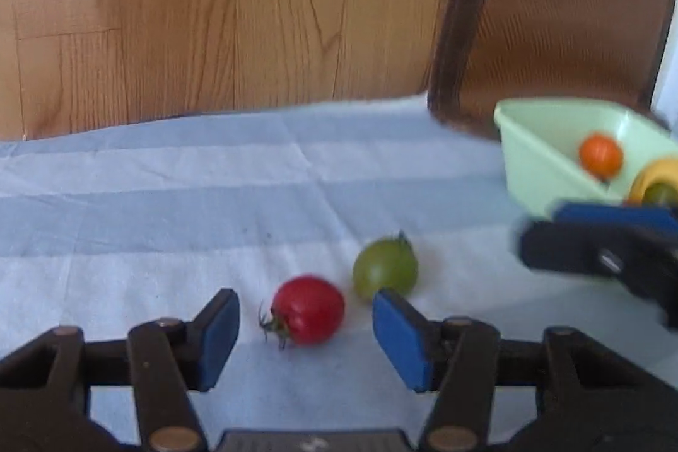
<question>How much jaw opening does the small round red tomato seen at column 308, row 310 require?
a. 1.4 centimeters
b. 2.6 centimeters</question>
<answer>b</answer>
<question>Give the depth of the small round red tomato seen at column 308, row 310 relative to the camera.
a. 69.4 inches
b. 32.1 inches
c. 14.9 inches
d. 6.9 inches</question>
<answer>d</answer>
